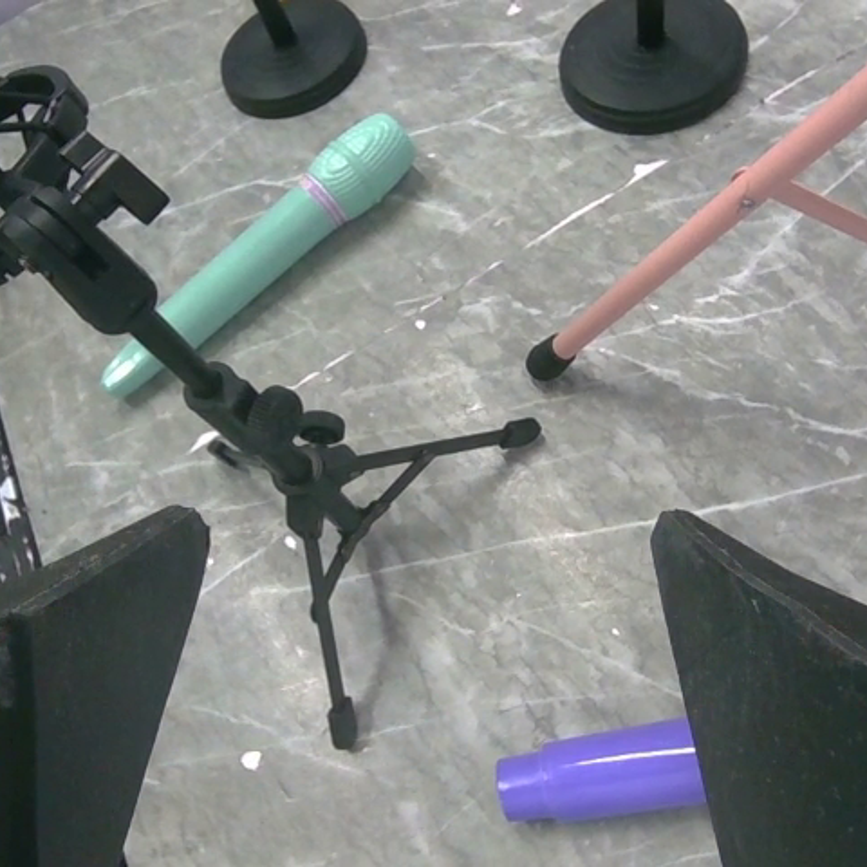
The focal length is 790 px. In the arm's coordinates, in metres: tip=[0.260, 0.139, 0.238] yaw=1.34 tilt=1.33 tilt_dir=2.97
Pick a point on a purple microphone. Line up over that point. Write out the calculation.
Purple microphone: pixel (604, 773)
Spot straight below the gripper: (554, 693)
Error right in the image ≈ 0.021 m
Error up in the image ≈ -0.035 m
Image right, in the arm's axes = (cos(yaw), sin(yaw)) = (cos(1.34), sin(1.34)) = (0.229, 0.973)
Image up, in the arm's axes = (-sin(yaw), cos(yaw)) = (-0.973, 0.229)
Move = error right × image right + error up × image up = 0.021 × (0.229, 0.973) + (-0.035) × (-0.973, 0.229) = (0.039, 0.012) m
Target = tip + move = (0.260, 0.139) + (0.039, 0.012) = (0.299, 0.151) m
Length of the move = √(0.039² + 0.012²) = 0.041 m
Already lined up (within 0.02 m)? 0.041 ≥ 0.02, so no
